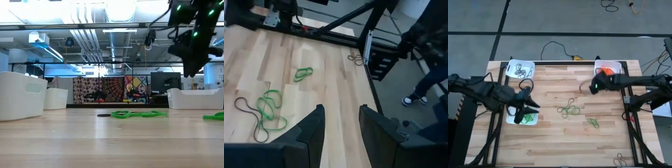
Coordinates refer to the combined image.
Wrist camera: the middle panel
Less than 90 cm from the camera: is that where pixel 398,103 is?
no

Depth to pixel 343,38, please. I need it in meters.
0.741 m

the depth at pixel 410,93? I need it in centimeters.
211.7 cm

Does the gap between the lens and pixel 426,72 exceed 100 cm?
yes

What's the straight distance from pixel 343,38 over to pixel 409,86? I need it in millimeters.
1825 mm

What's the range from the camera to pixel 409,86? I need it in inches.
87.8 in

